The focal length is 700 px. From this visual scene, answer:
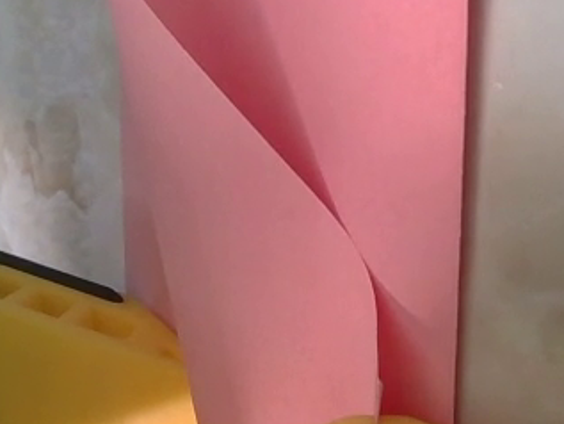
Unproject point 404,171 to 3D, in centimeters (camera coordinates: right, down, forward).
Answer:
(1.6, -0.5, 8.9)

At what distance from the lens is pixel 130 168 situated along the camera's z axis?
0.514ft

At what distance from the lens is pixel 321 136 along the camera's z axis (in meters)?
0.100

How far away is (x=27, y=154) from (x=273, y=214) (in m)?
0.125

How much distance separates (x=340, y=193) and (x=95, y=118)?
0.295 feet

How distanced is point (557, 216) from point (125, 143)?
4.19 inches

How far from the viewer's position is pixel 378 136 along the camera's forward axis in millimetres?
92

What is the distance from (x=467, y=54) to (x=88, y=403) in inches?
3.55

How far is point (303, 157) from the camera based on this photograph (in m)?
0.103

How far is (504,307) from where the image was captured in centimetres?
8.1

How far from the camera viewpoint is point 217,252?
0.385 ft

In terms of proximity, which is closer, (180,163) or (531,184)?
(531,184)

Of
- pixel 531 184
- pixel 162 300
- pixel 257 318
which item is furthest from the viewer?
pixel 162 300

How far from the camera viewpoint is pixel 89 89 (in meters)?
0.170

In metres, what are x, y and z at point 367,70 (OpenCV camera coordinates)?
(0.011, -0.019, 0.092)

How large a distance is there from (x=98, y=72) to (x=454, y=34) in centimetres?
10.5

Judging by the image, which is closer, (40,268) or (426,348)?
(426,348)

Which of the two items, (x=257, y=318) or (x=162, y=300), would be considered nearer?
(x=257, y=318)

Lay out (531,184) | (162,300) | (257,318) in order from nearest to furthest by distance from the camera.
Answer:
(531,184), (257,318), (162,300)

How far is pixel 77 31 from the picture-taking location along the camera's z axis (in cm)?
17.3

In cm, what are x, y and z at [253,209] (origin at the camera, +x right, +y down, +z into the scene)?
(-0.4, 0.0, 11.0)

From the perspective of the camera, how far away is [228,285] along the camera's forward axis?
0.116 metres
